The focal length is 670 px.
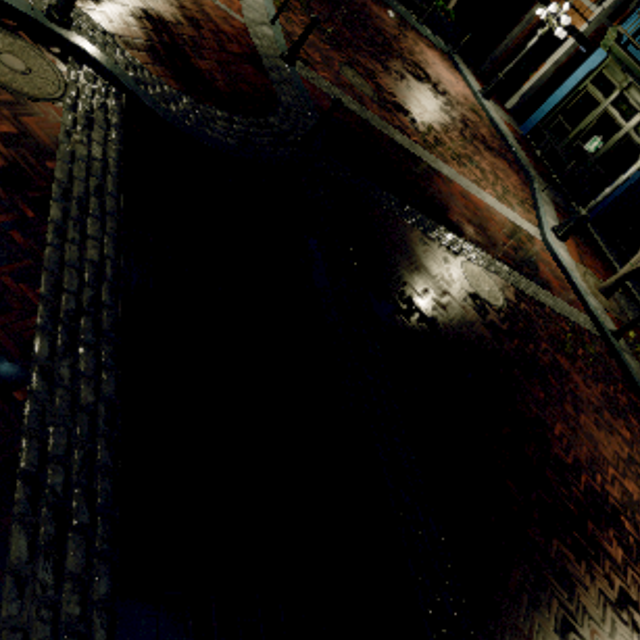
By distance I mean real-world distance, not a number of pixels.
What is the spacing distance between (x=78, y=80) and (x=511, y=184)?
13.3 metres

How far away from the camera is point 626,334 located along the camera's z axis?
49.2 ft

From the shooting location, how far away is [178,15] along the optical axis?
9.66 metres

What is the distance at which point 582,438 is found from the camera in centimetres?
960

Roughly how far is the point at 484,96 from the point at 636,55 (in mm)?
4817

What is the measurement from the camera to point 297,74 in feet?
37.5

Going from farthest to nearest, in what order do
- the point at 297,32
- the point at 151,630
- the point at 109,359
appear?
the point at 297,32 > the point at 109,359 > the point at 151,630

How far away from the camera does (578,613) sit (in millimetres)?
6502

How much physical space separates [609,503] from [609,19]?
21.3 m

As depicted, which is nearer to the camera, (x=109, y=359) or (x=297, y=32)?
(x=109, y=359)

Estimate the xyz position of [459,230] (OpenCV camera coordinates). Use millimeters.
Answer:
(2557, -1576, 12230)

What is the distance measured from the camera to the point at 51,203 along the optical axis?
18.0 ft

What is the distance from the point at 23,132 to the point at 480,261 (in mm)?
8043

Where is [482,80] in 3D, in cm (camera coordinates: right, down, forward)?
(630, -910, 2629)

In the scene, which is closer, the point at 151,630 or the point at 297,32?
the point at 151,630

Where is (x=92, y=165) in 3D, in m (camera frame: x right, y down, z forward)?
(-2.05, -1.37, 6.20)

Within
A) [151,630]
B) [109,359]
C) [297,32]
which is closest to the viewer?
[151,630]

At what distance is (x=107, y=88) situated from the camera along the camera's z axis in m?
7.30

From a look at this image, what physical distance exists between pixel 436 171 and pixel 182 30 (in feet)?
20.2

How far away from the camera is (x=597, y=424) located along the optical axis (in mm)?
10394

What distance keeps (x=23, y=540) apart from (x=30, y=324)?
158 centimetres

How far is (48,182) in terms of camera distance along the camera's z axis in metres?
5.66
